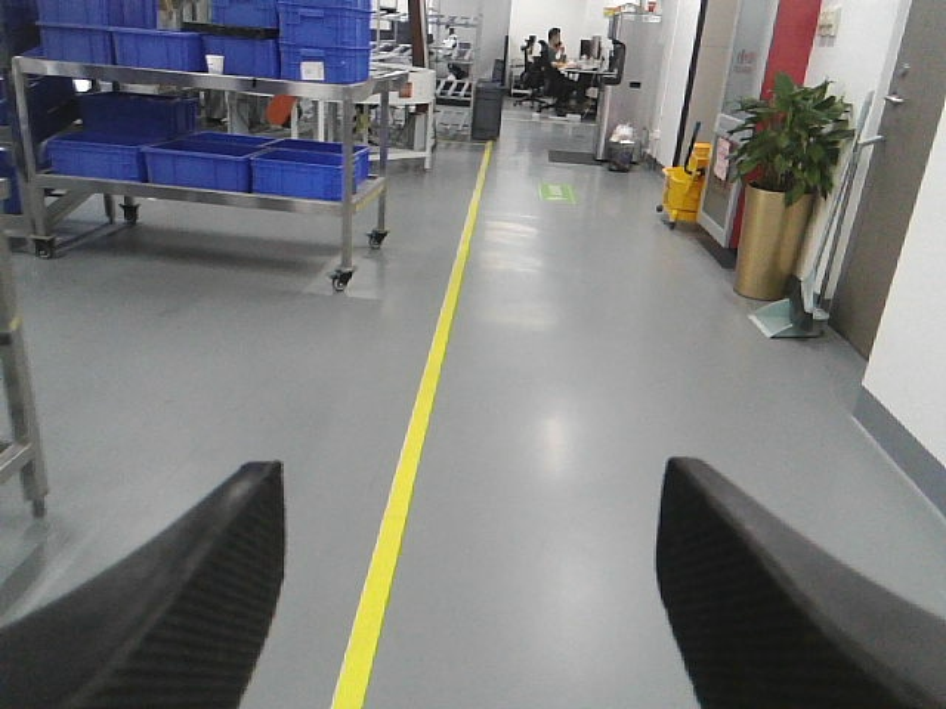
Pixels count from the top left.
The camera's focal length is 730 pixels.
Can u tell how long the small blue crate at 172,50 is
Answer in cm. Format: JSON
Answer: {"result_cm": 36}
Let me know the depth of the small blue crate at 172,50. Answer in cm. Format: JSON
Answer: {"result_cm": 312}
